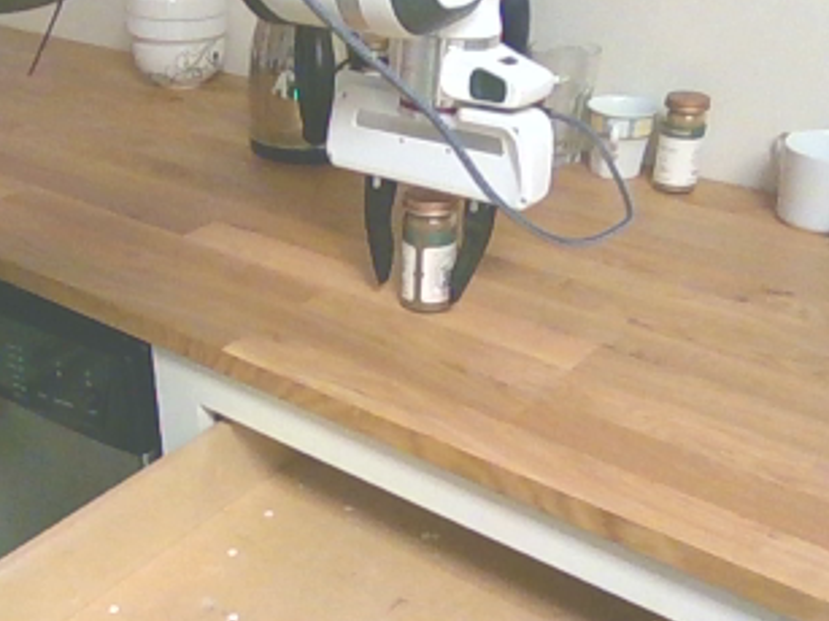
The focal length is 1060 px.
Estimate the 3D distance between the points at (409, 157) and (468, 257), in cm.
9.6
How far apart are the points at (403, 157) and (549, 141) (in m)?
0.122
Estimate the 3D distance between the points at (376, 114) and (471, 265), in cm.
14.9
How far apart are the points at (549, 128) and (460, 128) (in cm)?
6.9
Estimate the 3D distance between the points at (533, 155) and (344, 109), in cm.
17.8
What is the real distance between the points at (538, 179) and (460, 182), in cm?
6.5
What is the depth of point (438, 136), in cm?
85.3
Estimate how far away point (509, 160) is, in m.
0.819
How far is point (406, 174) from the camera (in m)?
0.881
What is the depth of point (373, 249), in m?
0.938
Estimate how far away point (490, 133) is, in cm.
82.4
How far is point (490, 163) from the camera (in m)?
0.830
